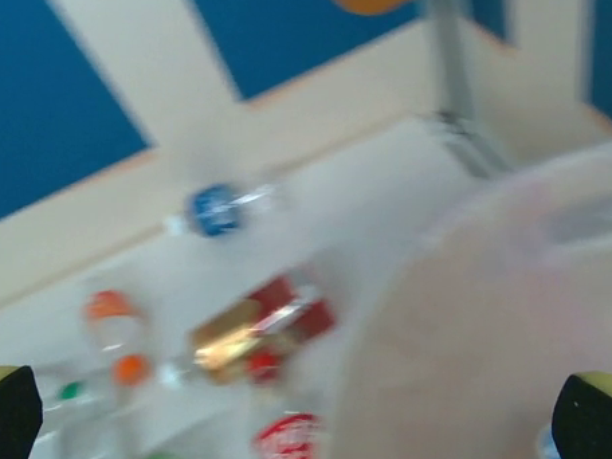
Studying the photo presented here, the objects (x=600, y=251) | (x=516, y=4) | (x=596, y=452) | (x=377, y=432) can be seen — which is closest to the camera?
(x=596, y=452)

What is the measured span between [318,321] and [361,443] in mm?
332

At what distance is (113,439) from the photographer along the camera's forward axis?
513 mm

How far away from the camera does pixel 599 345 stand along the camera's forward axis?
11.48 inches

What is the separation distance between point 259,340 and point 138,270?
27.4 cm

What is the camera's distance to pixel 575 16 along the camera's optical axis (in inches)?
16.78

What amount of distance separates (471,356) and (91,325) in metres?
0.470

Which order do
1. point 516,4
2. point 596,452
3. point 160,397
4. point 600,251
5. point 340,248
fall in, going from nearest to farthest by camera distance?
point 596,452, point 600,251, point 516,4, point 160,397, point 340,248

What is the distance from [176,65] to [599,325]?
500 millimetres

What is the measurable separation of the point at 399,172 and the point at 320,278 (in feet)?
0.580

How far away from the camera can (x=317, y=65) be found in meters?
0.649

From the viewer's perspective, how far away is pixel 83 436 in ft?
1.683

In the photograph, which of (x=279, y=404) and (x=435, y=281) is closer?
(x=435, y=281)

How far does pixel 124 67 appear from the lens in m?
0.583

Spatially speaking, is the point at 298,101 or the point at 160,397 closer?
the point at 160,397

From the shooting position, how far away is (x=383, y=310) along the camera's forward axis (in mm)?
204

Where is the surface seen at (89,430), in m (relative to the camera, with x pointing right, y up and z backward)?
(-0.215, -0.199, -0.522)

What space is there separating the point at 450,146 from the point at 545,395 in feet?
1.423

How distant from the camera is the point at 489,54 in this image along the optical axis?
0.608m

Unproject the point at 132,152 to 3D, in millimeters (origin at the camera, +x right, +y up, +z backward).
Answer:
(-220, 98, -657)

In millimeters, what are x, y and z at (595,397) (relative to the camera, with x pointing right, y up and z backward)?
(46, -27, -86)

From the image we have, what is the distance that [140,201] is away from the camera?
71.0 centimetres

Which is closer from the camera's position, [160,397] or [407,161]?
[160,397]
